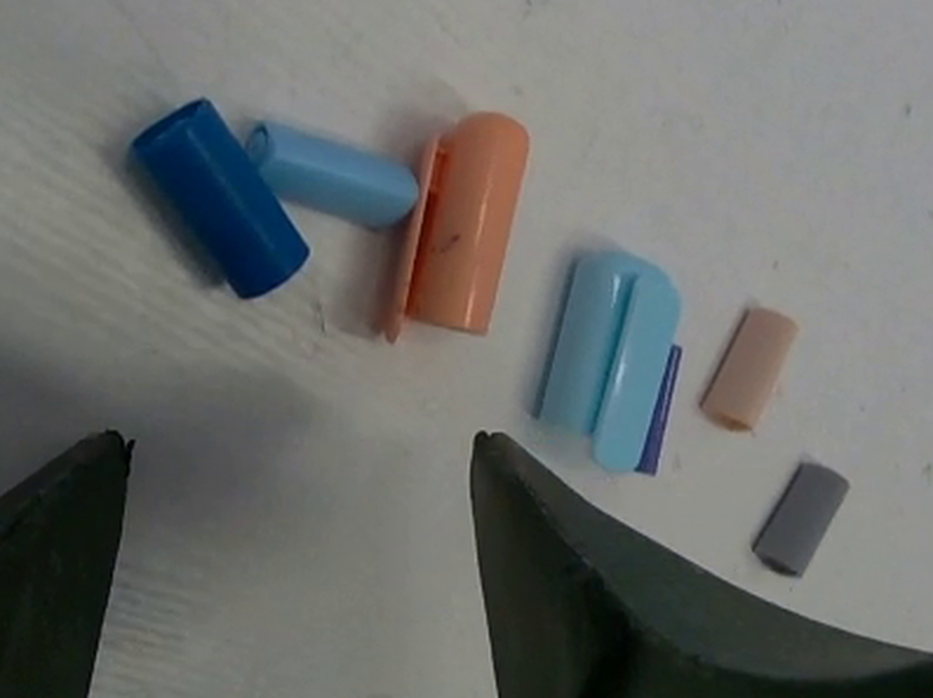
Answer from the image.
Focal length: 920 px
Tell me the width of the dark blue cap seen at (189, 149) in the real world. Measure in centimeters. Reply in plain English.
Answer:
The true width of the dark blue cap seen at (189, 149) is 1.4 cm.
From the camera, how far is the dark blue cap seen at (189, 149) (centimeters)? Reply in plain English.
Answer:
From the lens, the dark blue cap seen at (189, 149) is about 14.0 cm away.
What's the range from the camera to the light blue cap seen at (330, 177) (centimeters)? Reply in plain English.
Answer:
The light blue cap seen at (330, 177) sits 15.7 cm from the camera.
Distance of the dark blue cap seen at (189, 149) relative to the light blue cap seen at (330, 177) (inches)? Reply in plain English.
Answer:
The vector from the light blue cap seen at (330, 177) to the dark blue cap seen at (189, 149) has a length of 1.1 in.
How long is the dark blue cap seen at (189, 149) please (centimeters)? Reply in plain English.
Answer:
The estimate for the length of the dark blue cap seen at (189, 149) is 3.2 cm.
